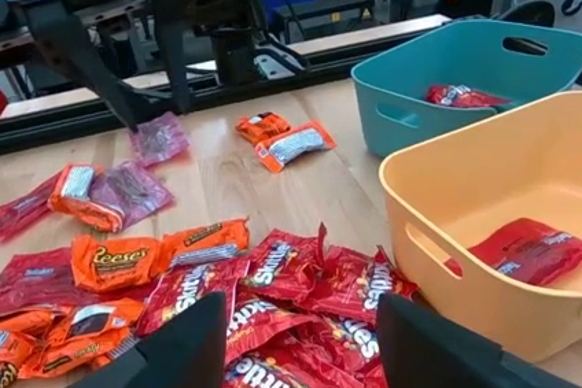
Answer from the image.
Query: If the camera panned right, would the pink packet at (159, 141)'s distance from the centre of the view grow? Format: JSON
Result: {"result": "yes"}
Query: If this were one lens of a stereo pair, which would show the larger disparity between left and right images: the pink packet at (159, 141) or the orange candy packet at (114, 262)? Format: JSON
Result: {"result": "the orange candy packet"}
Query: If the arm drove the camera straight at either of the orange candy packet at (114, 262) or the pink packet at (159, 141) at the same speed, which would leave more time to stop before impact? Format: JSON
Result: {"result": "the pink packet"}
Query: Where should a highlight box go to cover the orange bin at (578, 163), right or left? Format: JSON
Result: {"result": "right"}
